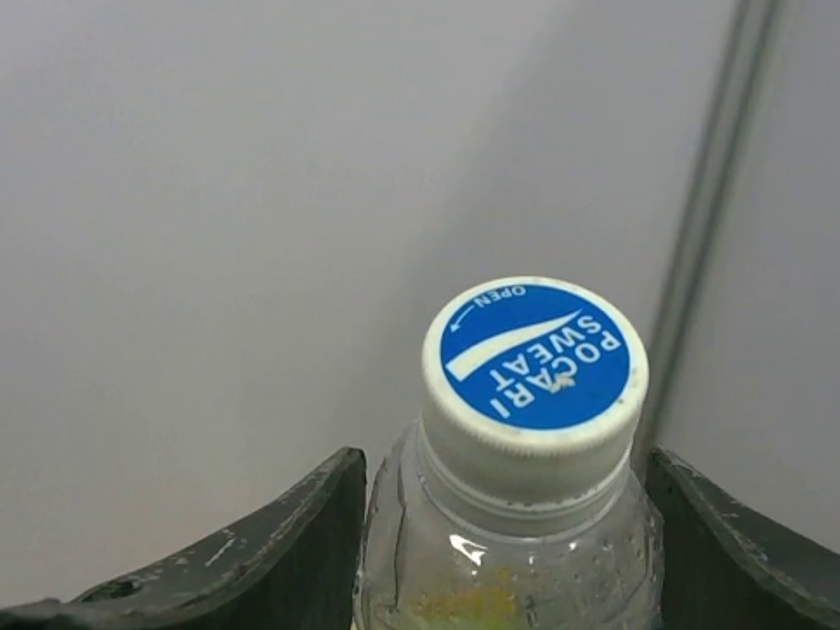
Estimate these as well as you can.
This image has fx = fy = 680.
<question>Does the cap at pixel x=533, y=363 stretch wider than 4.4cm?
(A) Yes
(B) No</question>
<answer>(B)</answer>
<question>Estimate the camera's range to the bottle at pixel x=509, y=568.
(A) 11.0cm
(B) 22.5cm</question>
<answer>(A)</answer>
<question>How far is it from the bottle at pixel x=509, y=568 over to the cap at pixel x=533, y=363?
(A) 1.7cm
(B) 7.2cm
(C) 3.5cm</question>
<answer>(C)</answer>
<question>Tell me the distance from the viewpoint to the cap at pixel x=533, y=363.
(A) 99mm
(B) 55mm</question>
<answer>(A)</answer>
